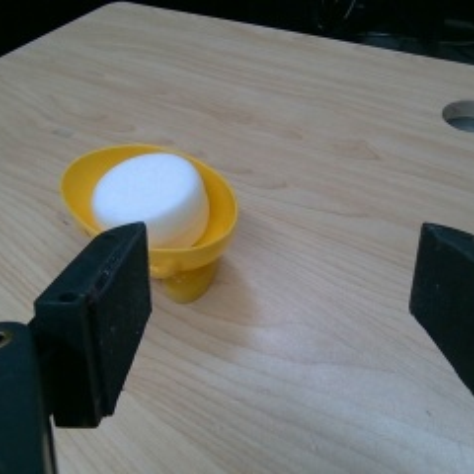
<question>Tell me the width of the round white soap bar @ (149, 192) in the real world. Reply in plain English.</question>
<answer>Side to side, the width of the round white soap bar @ (149, 192) is about 64 mm.</answer>
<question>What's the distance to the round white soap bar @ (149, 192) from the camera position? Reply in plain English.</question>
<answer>The distance between the lens and the round white soap bar @ (149, 192) is 237 mm.</answer>
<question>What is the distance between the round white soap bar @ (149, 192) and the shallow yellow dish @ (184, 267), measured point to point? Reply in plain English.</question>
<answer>The Euclidean distance from the round white soap bar @ (149, 192) to the shallow yellow dish @ (184, 267) measures 46 mm.</answer>
